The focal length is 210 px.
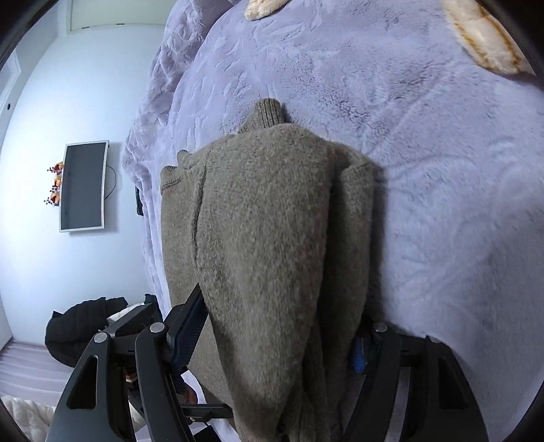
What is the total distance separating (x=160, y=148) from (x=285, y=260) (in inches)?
21.18

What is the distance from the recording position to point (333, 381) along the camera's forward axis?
0.077m

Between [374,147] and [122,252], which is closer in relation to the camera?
[374,147]

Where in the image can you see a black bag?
[85, 326]

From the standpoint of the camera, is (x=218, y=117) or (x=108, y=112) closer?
(x=218, y=117)

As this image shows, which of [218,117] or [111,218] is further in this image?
[111,218]

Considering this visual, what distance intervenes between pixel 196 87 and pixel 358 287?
34.7 centimetres

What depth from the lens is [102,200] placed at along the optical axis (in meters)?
1.242

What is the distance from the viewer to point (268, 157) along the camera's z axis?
0.214 feet

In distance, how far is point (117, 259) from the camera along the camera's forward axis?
1336mm

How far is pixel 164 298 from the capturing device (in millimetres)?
595

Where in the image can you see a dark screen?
(83, 185)

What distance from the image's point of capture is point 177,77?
0.371 meters

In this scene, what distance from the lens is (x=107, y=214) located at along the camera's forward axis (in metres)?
1.298

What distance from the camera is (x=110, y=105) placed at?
1218 mm

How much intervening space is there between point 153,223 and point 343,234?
23.80 inches

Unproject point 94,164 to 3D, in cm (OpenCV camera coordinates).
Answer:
(-138.5, -55.3, 118.0)

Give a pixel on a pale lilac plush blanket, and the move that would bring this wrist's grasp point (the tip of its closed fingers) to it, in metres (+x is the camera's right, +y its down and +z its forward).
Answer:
(425,170), offset (0.059, -0.060, -0.070)

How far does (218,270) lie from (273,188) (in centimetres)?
4.2

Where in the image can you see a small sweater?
[272,238]

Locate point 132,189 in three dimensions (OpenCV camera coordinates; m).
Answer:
(-1.098, -0.357, 1.427)
